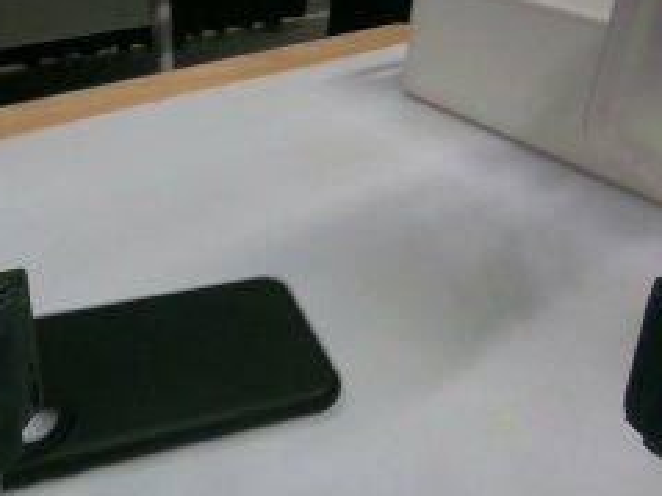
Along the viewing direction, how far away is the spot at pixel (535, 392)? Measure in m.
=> 0.254m
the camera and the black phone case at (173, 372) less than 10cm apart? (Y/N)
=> N
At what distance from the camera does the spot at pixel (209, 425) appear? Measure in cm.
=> 21.1cm
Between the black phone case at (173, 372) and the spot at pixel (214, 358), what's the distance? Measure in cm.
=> 1.7cm
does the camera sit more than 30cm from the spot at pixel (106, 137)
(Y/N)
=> Y
